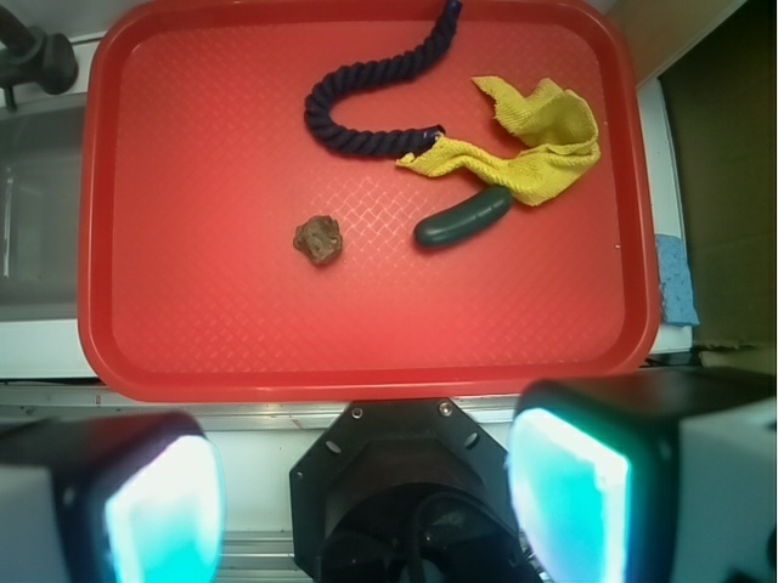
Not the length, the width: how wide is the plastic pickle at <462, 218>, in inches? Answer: 0.9 inches
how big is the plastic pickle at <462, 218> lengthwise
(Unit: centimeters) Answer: 7.4 centimeters
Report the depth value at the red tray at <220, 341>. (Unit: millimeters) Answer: 286 millimeters
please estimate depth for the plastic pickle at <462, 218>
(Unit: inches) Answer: 10.8 inches
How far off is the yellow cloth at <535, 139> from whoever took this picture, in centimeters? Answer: 28.6 centimeters
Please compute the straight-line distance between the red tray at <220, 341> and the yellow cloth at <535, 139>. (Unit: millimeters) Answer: 271 millimeters
